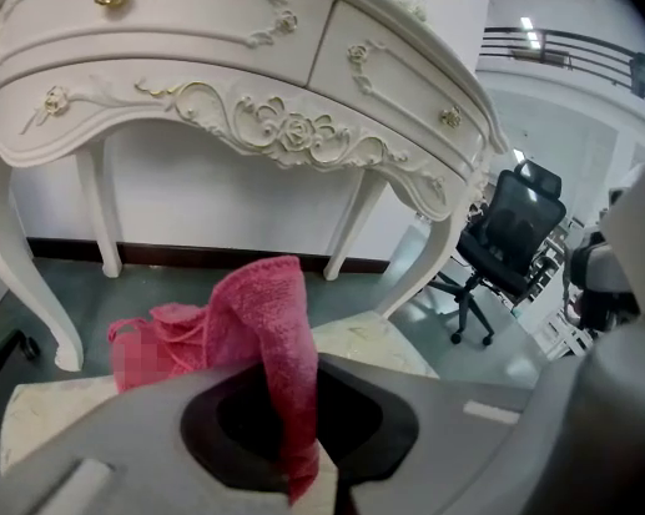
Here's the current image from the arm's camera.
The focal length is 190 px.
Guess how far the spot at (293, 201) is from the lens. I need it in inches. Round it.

28 in

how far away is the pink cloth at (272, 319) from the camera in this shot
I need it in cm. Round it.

8 cm

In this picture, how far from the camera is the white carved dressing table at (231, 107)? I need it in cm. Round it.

14 cm

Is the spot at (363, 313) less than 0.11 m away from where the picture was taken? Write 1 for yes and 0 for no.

0

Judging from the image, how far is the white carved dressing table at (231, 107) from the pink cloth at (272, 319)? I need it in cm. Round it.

20 cm

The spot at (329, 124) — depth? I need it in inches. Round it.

8 in

